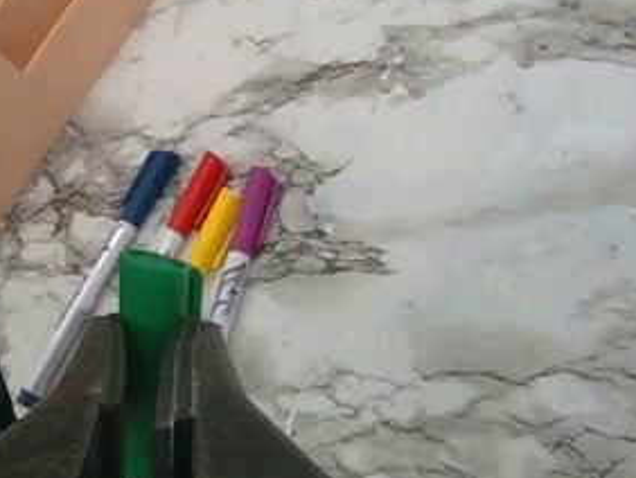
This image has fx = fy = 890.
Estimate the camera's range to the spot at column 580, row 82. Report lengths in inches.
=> Close to 14in.
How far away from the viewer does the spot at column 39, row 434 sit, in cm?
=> That's 9cm.
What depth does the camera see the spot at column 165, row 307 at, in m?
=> 0.14m or so.
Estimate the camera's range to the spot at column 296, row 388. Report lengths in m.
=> About 0.35m.
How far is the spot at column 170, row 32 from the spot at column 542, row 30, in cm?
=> They're about 21cm apart.
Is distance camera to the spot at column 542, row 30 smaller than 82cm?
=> Yes
